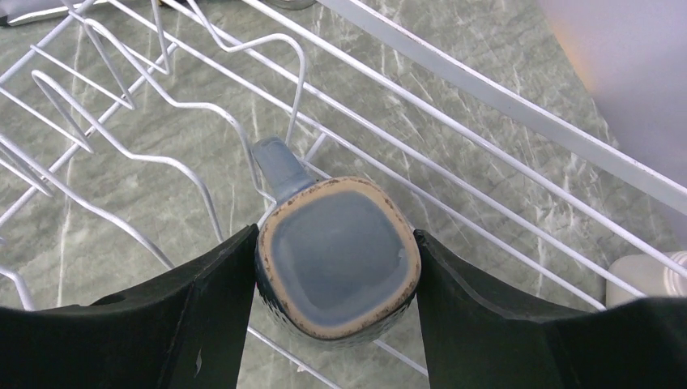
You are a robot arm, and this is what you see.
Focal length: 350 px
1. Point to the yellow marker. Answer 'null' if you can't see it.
null
2. Point to the mug. Answer 'null' if you can't see it.
(338, 257)
